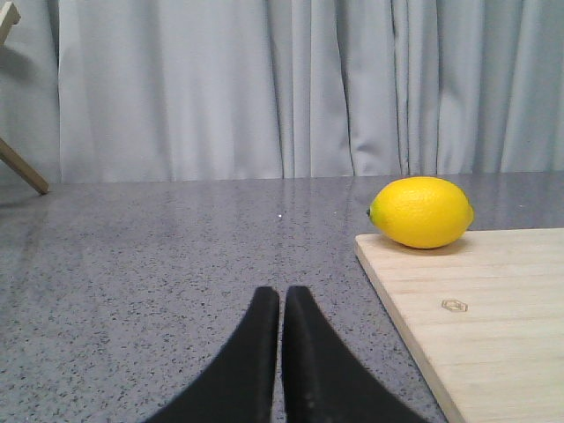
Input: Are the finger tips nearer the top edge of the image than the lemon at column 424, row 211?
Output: No.
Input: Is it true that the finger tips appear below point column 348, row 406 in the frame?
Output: No.
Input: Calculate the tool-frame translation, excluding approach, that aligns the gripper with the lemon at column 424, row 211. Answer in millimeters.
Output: Shift 123 millimeters to the right and 71 millimeters down.
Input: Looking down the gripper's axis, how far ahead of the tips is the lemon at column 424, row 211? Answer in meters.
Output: It's 0.239 meters.
